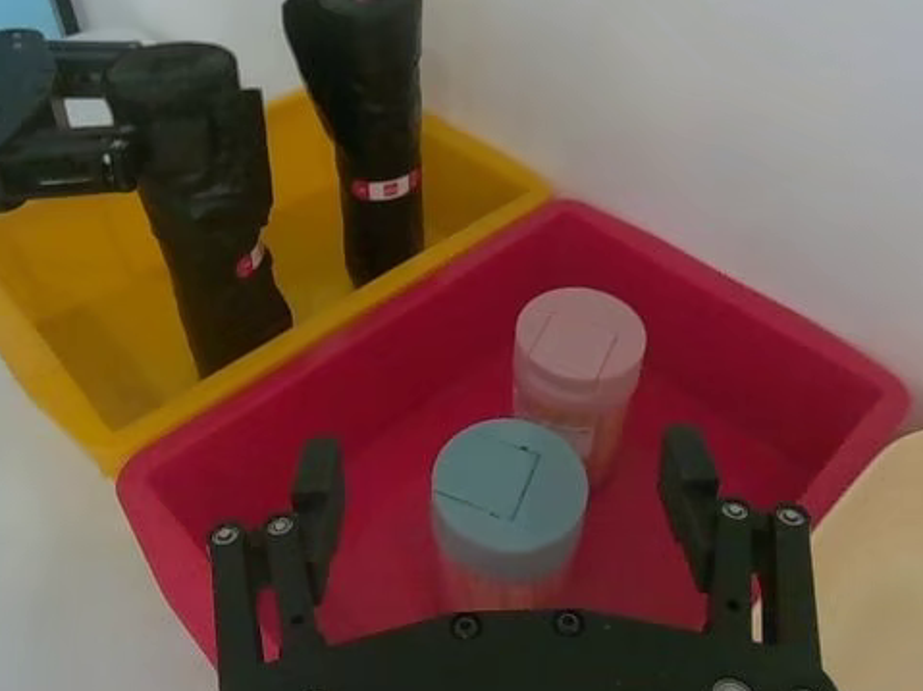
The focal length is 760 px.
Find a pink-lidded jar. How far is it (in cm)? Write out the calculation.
Pixel: (580, 341)
Edges: (514, 364), (629, 398)
Size in pixels = sqrt((629 - 514)**2 + (398 - 364)**2) = 120 px
Real size ~ 4.5 cm
Distance from the camera = focal length * real size / size in pixels = 760 * 4.5 / 120 = 28.5 cm
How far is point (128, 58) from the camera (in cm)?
28.1
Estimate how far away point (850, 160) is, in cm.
27.5
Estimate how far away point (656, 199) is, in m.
0.35
